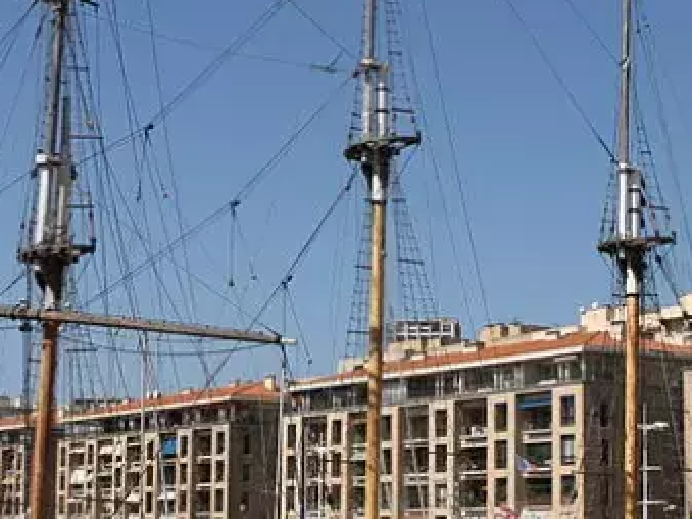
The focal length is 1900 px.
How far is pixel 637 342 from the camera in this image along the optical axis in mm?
72511

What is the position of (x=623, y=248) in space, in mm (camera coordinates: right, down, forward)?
(10477, -428, 72117)

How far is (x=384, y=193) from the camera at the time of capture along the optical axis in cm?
6012

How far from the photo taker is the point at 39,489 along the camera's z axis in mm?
55384

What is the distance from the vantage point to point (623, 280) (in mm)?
72642

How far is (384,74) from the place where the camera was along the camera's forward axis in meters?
59.7

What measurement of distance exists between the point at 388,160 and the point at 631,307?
653 inches

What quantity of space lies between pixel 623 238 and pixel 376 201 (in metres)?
15.1

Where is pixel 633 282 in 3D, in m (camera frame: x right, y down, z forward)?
(10.87, 0.88, 72.21)

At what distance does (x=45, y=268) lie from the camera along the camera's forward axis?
189 feet

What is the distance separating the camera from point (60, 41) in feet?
192

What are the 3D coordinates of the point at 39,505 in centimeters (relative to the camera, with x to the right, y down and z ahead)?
(-891, 716, 5527)

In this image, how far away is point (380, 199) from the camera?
60.0 m

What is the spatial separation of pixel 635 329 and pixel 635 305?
0.93 meters

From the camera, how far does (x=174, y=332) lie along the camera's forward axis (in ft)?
195
